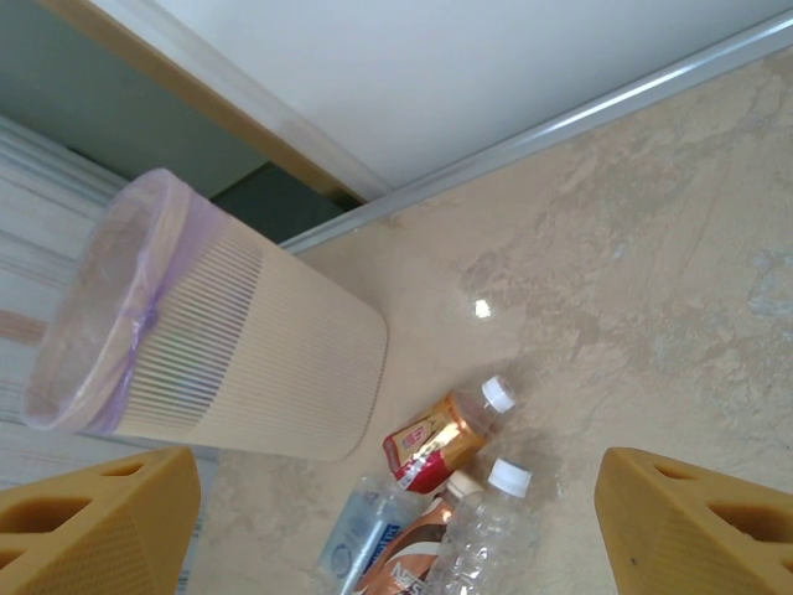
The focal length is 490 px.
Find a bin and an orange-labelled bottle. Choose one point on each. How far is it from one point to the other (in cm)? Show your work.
Bin: pixel (248, 360), depth: about 44.9 cm
Orange-labelled bottle: pixel (440, 434), depth: about 42.8 cm
Offset across the image: about 18.6 cm
Depth offset = 44.9 - 42.8 = 2.1 cm
Distance = sqrt(offset across the image^2 + depth offset^2) = sqrt(18.6^2 + 2.1^2) = 18.7 cm
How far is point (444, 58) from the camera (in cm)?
58.5
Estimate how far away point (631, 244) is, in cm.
43.7
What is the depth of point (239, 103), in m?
0.695
